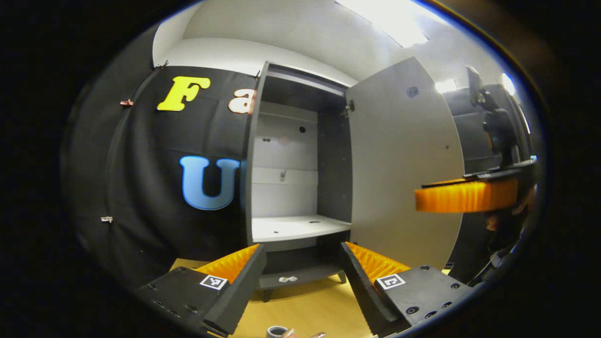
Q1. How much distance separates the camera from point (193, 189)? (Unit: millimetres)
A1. The depth is 645 millimetres.

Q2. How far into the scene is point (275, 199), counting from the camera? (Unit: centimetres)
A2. I'd estimate 68.3 centimetres.

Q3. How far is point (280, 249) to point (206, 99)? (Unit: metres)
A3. Roughly 1.038 metres.

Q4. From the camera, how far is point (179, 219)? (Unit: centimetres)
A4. Approximately 57.9 centimetres.

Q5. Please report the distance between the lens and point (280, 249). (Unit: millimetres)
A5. The depth is 654 millimetres.

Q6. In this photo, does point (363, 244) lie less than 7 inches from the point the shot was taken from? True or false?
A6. false

